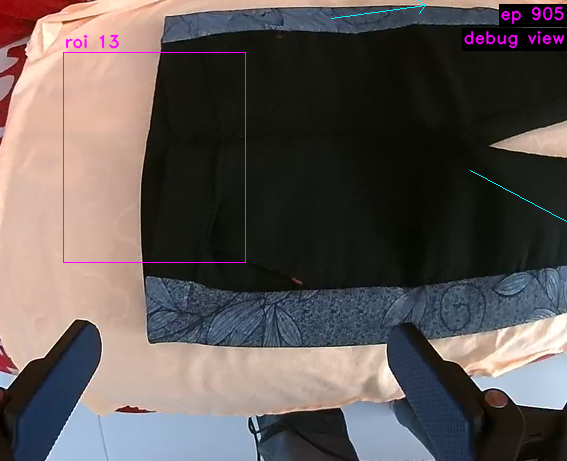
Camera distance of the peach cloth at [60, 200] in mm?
That's 318 millimetres.

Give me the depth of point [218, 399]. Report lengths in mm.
333 millimetres.

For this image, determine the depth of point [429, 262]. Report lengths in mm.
Its depth is about 303 millimetres.

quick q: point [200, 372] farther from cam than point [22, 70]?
no

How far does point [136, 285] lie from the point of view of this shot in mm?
305 millimetres from the camera.

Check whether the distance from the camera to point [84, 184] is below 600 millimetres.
yes

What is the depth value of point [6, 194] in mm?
Roughly 318 millimetres from the viewpoint.

